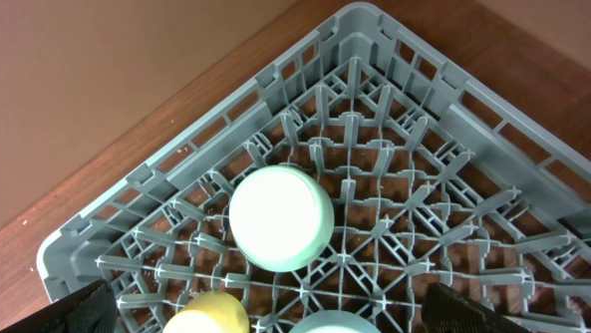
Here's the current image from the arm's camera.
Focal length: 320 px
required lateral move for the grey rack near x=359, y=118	right
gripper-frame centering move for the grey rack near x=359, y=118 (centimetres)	11.3 right, 3.0 down
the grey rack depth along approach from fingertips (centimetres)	33.7
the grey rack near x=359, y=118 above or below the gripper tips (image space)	above
